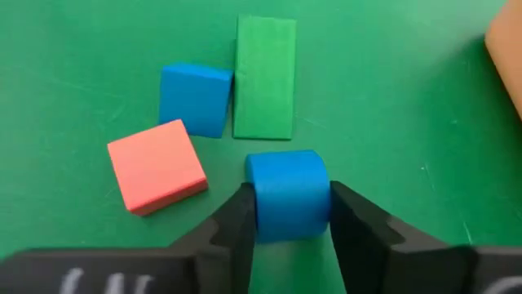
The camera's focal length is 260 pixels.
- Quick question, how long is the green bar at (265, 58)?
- 59 millimeters.
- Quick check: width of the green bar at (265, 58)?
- 29 millimeters.
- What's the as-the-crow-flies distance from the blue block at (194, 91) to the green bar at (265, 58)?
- 38 millimeters.
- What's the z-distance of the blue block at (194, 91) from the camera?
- 115 millimeters.
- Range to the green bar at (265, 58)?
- 128 millimeters.
